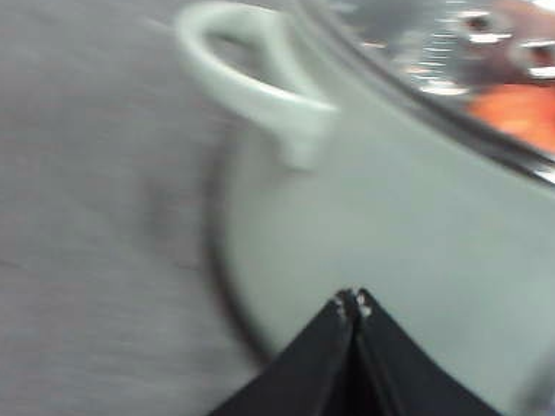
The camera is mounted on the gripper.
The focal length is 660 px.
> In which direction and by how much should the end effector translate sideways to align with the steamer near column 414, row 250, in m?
About 0.018 m to the right, I think.
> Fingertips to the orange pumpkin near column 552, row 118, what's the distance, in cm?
Approximately 17.3 cm.
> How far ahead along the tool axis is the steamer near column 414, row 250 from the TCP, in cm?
5.4 cm ahead.
